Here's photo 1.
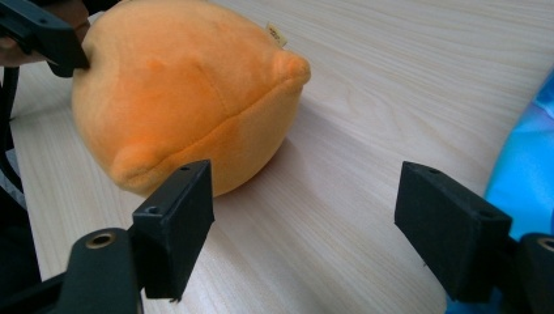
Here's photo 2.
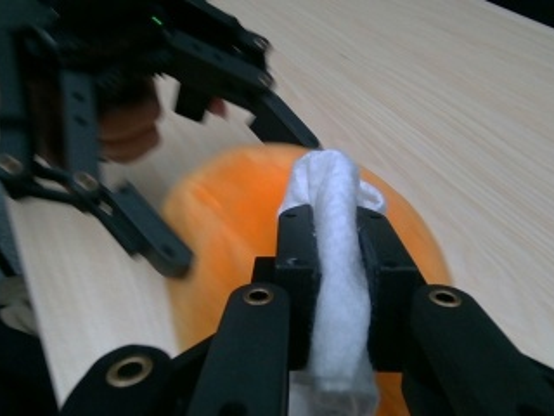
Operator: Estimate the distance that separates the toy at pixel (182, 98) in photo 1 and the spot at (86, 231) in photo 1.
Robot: 0.136 m
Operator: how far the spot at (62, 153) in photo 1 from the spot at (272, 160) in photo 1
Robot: 0.201 m
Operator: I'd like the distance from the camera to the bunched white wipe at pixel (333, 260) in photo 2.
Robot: 0.084 m
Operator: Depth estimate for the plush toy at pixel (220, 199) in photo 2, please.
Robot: 0.127 m
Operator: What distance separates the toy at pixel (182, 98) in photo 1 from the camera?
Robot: 0.130 m
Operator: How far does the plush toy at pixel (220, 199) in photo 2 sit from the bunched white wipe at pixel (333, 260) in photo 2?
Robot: 0.055 m
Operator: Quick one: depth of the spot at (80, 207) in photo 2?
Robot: 0.139 m
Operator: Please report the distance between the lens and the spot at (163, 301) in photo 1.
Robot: 0.157 m
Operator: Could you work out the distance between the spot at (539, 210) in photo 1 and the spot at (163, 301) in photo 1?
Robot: 0.176 m
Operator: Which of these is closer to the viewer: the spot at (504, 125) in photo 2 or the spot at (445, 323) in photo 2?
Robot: The spot at (445, 323) in photo 2
